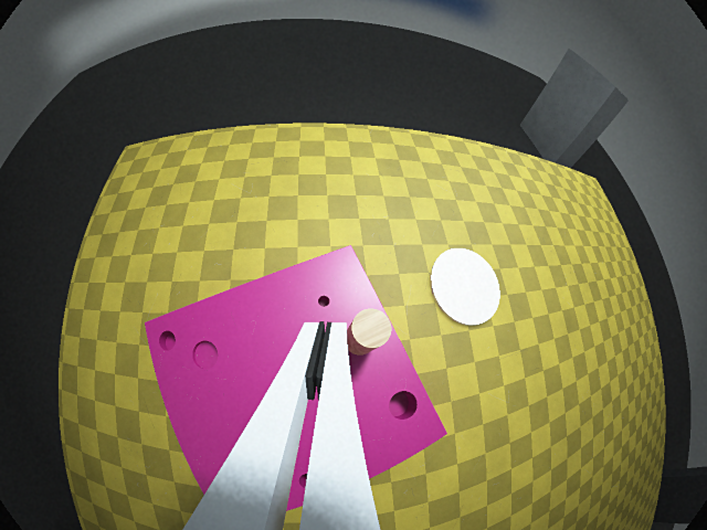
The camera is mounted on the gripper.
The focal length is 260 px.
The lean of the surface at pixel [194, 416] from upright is 90 deg.
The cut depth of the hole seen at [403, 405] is 1.9 cm.
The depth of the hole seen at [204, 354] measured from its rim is 0.5 cm.
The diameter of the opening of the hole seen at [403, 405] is 2.2 cm.
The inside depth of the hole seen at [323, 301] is 1.0 cm.
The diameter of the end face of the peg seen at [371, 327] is 2.4 cm.
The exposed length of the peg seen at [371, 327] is 4.4 cm.
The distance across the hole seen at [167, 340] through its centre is 1.6 cm.
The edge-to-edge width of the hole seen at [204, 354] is 2.2 cm.
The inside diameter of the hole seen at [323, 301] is 0.9 cm.
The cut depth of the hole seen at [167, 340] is 1.1 cm.
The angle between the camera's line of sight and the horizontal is 64 deg.
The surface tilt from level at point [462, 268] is 0 deg.
